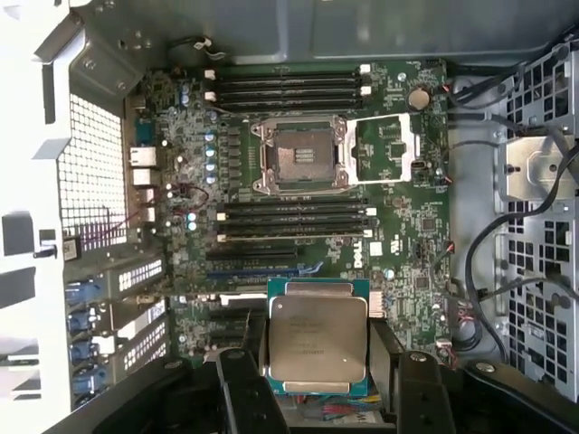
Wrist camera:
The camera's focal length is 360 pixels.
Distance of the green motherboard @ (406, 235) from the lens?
About 35.8 cm
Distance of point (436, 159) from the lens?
About 35.5 cm
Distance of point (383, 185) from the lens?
About 35.6 cm
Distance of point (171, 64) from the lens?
About 34.2 cm
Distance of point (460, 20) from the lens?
About 28.1 cm
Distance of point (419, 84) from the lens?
About 34.9 cm
